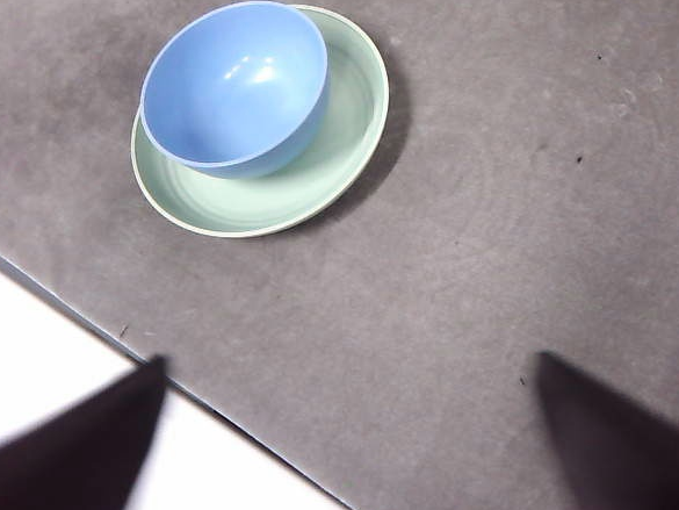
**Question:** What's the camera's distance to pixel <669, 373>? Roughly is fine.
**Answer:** 11 inches

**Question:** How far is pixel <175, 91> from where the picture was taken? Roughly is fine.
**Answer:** 15 inches

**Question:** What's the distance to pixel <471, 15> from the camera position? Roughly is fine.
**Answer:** 16 inches

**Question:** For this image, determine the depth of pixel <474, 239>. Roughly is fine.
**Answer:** 13 inches

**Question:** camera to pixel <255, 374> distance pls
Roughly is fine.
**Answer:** 13 inches

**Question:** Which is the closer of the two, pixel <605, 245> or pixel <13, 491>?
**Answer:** Pixel <13, 491>

